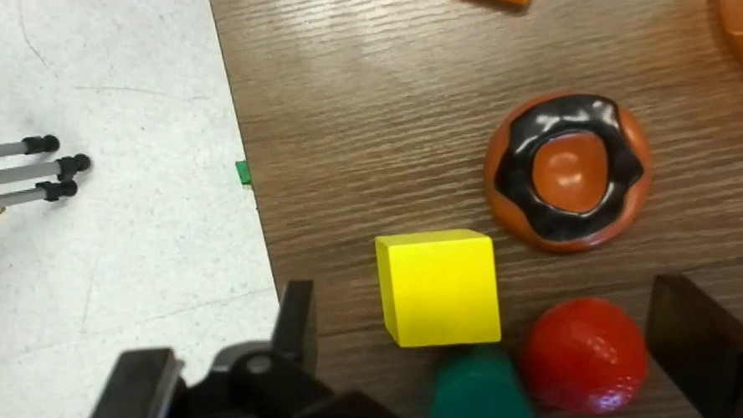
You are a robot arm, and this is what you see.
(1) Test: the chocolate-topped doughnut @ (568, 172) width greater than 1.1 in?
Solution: Yes
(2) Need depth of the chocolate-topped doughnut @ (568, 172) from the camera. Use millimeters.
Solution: Maybe 220 mm.
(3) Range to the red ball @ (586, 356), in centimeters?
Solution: I'd say 21.7 cm.
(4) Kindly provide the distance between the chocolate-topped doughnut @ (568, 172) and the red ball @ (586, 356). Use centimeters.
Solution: 6.6 cm or so.
